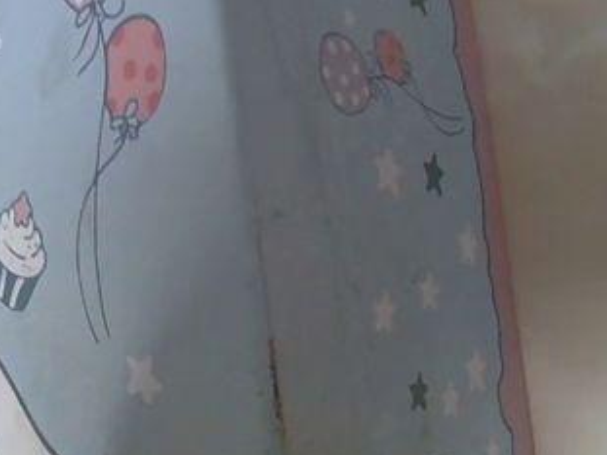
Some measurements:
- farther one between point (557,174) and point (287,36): Point (557,174)
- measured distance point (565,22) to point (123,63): 81 mm
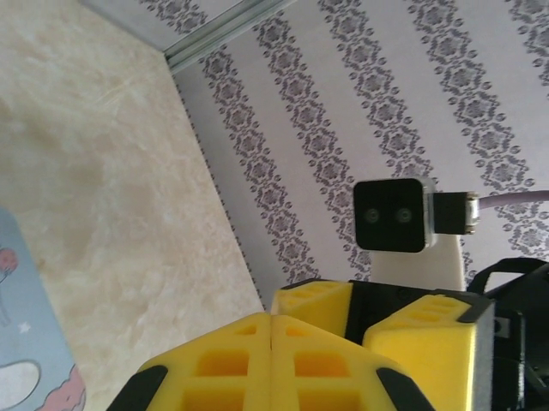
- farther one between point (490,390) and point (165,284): Point (165,284)
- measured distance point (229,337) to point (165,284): 356 mm
